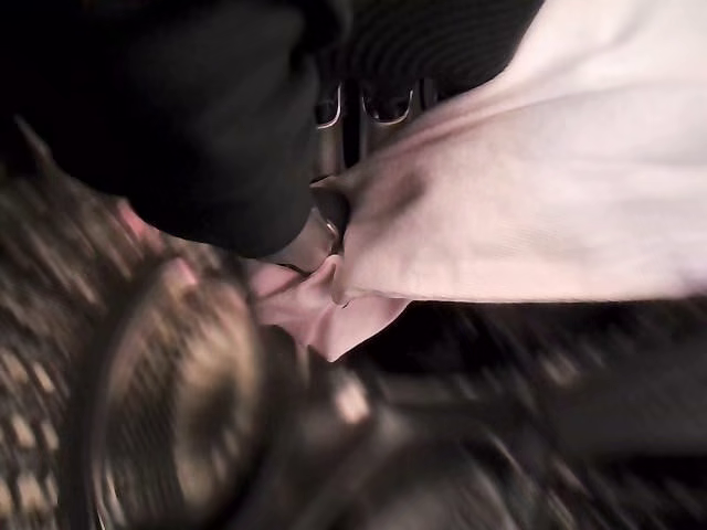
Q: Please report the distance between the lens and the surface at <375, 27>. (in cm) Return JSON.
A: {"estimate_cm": 6.2}
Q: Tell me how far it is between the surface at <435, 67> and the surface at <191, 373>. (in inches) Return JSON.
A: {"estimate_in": 4.1}
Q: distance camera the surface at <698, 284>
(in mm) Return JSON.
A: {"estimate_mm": 101}
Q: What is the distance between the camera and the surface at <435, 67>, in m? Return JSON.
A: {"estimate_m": 0.072}
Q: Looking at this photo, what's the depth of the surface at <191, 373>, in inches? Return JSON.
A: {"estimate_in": 4.2}
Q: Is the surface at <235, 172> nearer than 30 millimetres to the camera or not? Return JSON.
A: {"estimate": false}
